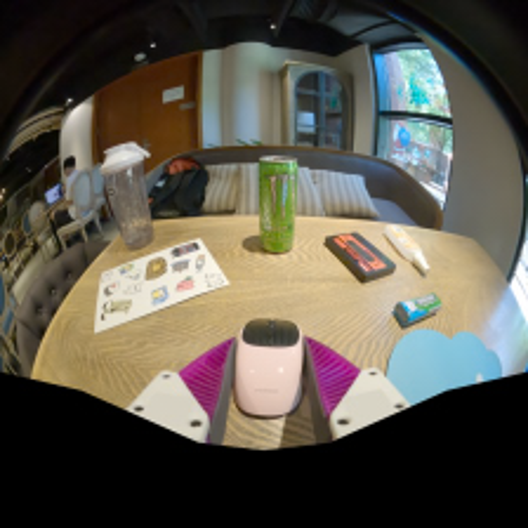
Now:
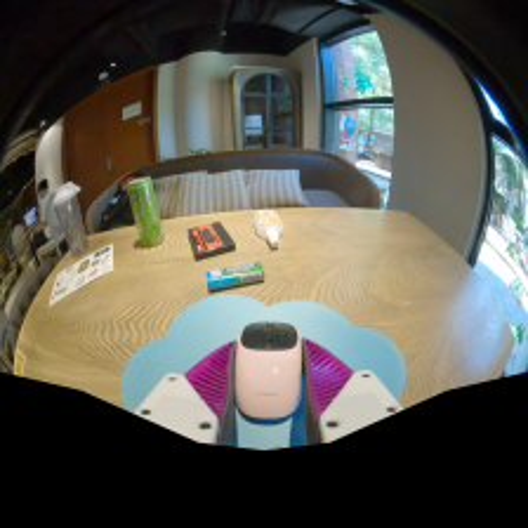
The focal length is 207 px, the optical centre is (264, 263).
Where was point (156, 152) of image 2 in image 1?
[199, 139]
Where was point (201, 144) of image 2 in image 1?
[249, 136]
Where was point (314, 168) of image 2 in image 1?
[378, 176]
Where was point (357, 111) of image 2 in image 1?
[411, 124]
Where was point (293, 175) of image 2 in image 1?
[360, 181]
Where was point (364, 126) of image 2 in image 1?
[418, 139]
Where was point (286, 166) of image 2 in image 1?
[350, 170]
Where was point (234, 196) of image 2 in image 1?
[306, 196]
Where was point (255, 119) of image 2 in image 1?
[308, 116]
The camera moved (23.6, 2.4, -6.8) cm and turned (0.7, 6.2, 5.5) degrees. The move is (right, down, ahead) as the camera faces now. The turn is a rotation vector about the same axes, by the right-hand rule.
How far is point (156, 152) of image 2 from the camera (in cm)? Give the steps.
In image 1: (199, 139)
Lens distortion: too large to triangulate
Depth ≈ 219.9 cm
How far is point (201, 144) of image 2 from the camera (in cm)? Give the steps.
In image 1: (249, 136)
Lens distortion: too large to triangulate
Depth ≈ 228.2 cm
